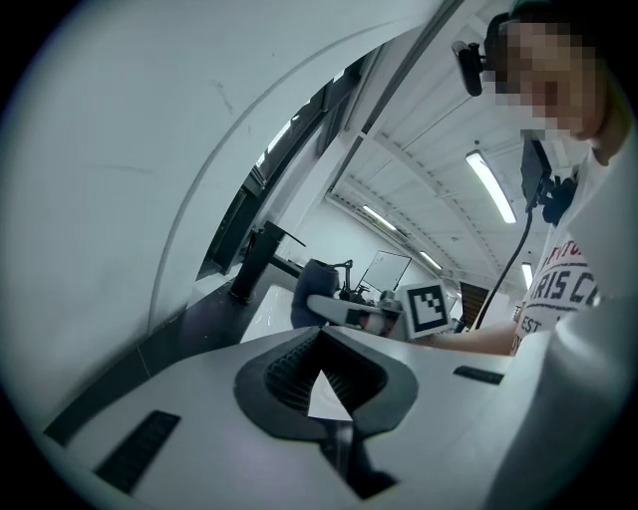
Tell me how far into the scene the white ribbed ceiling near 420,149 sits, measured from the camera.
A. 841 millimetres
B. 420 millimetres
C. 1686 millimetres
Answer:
C
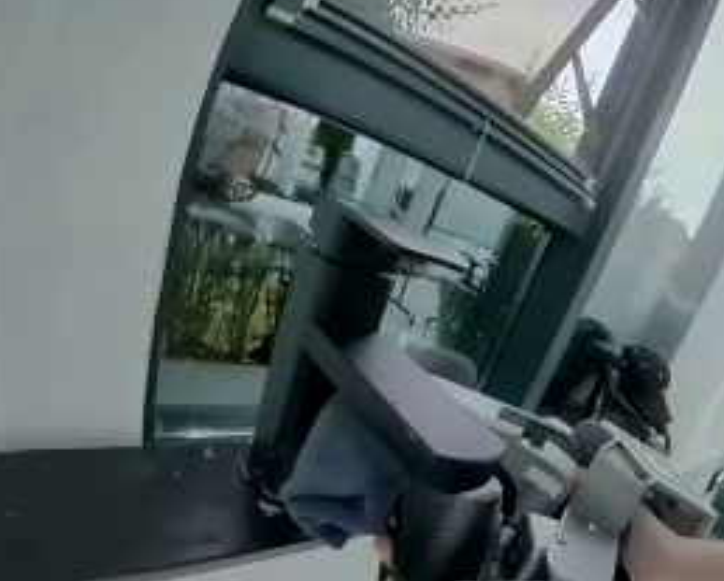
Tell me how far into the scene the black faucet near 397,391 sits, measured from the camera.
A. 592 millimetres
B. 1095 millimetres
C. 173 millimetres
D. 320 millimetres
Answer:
C
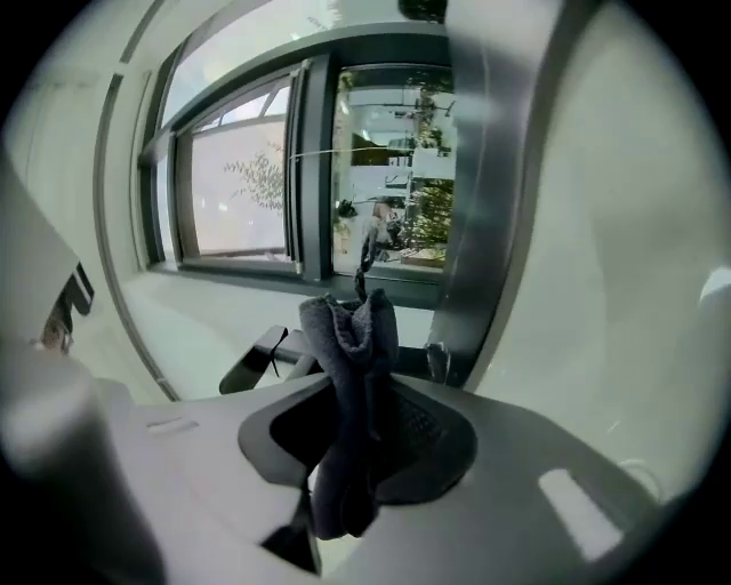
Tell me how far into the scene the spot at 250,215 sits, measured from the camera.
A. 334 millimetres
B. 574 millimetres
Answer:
B
